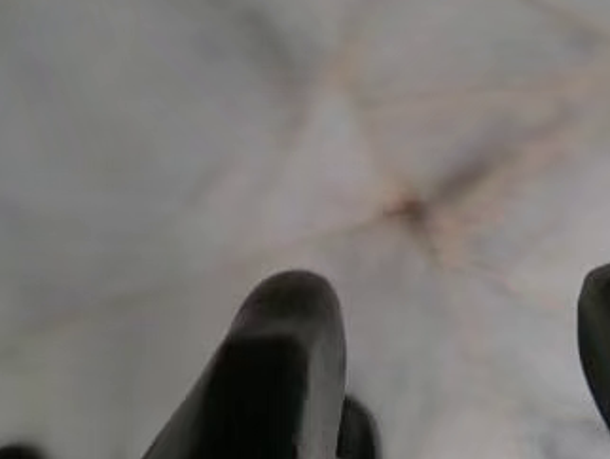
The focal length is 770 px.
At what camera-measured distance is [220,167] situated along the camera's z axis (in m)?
0.69

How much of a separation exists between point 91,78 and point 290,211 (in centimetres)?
27.7

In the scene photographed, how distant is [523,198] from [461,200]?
54mm

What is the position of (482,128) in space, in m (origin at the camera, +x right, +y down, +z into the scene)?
(0.155, -0.088, 0.655)

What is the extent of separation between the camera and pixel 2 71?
0.84 m

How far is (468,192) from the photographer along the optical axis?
2.123ft

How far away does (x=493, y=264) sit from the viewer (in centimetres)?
63.7

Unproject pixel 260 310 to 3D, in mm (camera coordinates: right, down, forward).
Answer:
(-5, 9, 83)

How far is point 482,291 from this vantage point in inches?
24.99

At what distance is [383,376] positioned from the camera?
0.63 metres

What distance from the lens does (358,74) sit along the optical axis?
0.68 metres

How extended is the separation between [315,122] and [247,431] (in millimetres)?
626

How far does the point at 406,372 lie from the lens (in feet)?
2.08

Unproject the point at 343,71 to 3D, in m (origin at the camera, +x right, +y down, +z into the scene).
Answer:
(0.036, -0.142, 0.687)

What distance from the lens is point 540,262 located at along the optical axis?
63.2 centimetres

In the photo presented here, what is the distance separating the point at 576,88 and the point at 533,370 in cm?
25.1

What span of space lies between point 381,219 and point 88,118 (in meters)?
0.32

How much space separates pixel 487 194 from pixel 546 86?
11.3 centimetres
